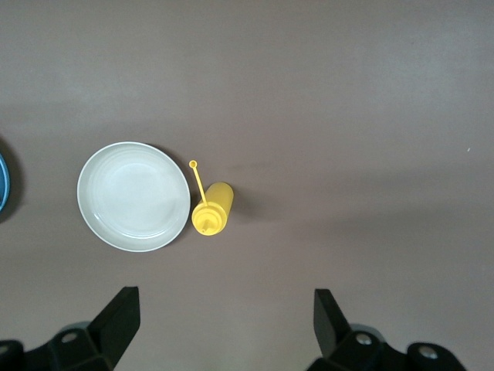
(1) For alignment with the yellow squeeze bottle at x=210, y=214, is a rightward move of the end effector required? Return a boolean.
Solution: false
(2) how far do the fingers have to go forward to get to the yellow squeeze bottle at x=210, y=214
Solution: 23.0cm
